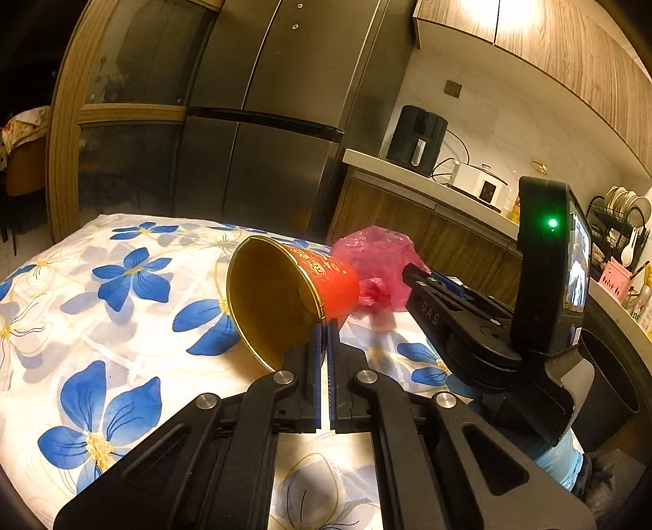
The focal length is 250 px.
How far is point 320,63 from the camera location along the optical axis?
57.6cm

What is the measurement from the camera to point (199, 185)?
0.898m

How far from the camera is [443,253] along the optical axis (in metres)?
0.783

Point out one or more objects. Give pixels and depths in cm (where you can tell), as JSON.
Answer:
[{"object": "bag", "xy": [379, 257], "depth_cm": 25.3}, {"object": "dark bin", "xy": [611, 375]}, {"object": "flowered tablecloth", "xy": [122, 310], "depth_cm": 15.5}, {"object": "red paper cup", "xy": [326, 281], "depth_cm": 13.8}]

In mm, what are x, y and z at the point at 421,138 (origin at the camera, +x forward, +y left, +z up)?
(920, -418, 552)

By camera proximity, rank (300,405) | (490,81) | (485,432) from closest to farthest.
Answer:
(485,432)
(300,405)
(490,81)

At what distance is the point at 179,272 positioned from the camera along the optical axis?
0.227 metres

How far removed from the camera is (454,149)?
3.526 feet

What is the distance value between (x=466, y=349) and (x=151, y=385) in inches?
6.95

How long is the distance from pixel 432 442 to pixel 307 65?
0.861 meters

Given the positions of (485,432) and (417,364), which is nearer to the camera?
(485,432)

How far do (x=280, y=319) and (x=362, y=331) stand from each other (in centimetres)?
10.1

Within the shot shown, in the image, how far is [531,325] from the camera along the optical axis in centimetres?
7.9

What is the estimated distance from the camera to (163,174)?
3.155ft

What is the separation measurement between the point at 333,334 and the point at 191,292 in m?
0.161

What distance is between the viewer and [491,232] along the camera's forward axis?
69.6cm

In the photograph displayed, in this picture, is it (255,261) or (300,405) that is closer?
(300,405)

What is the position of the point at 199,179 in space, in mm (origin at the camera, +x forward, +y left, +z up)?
(888, 505, 355)
